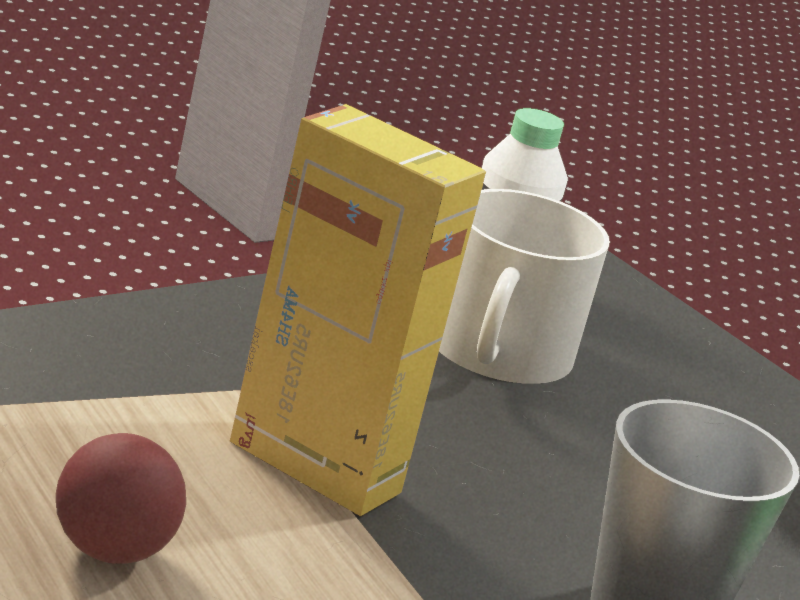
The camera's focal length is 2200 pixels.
<question>Which is at a greater distance from the camera, the mug at x=522, y=291 or the ball at x=121, y=498?</question>
<answer>mug</answer>
<question>Which is at a greater distance from the camera, the spot at pixel x=647, y=15 or the cup at x=680, y=520?</question>
<answer>spot at pixel x=647, y=15</answer>
<question>Which is at a greater distance from the camera, the spot at pixel x=663, y=225 or the box at x=354, y=305?</question>
<answer>spot at pixel x=663, y=225</answer>
<question>Checking: how far is the spot at pixel x=632, y=493 from my camera right now? (in centimeters) Leave out the unit.</question>
<answer>101.3</answer>
<question>What is the distance between the mug at x=522, y=291 and the spot at pixel x=663, y=225, measured point to point? (in centimeters) Leave out the unit.</question>
<answer>206.1</answer>
<question>Say the depth of the spot at pixel x=263, y=396. (in centimeters) Leave out the unit.</question>
<answer>110.4</answer>
<question>Camera-to-spot at pixel x=337, y=301 range? (in centimeters) Leave out the unit.</question>
<answer>106.3</answer>
<question>How far from the camera would you say the spot at pixel x=610, y=565 is? (in centimeters) Leave out the unit.</question>
<answer>103.9</answer>
